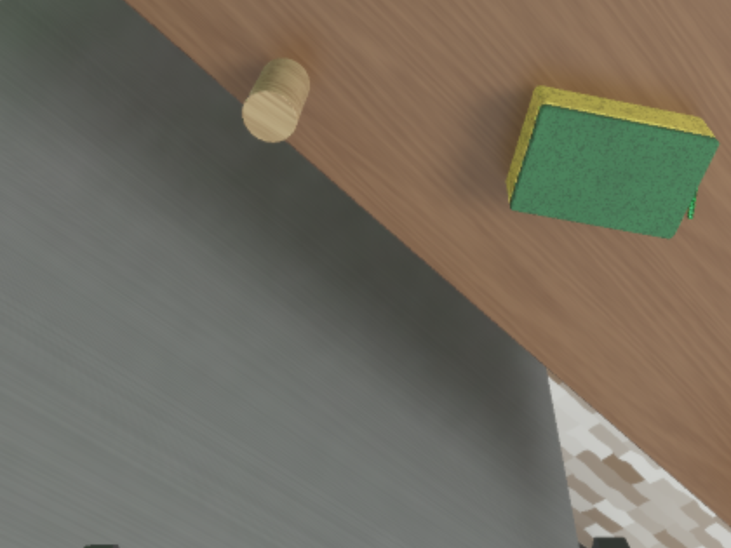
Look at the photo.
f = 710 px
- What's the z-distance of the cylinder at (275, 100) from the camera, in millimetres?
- Along the camera's viewing axis, the cylinder at (275, 100) is 375 millimetres out.
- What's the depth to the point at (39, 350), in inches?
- Along the camera's viewing axis, the point at (39, 350) is 21.1 inches out.
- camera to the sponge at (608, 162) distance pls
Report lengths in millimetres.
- The sponge at (608, 162) is at a depth of 398 millimetres.
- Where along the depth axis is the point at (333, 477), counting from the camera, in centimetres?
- The camera is separated from the point at (333, 477) by 67.8 centimetres.
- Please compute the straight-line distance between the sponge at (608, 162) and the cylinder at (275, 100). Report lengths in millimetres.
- Measured point to point, the sponge at (608, 162) and the cylinder at (275, 100) are 189 millimetres apart.
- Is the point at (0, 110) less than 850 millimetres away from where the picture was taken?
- yes
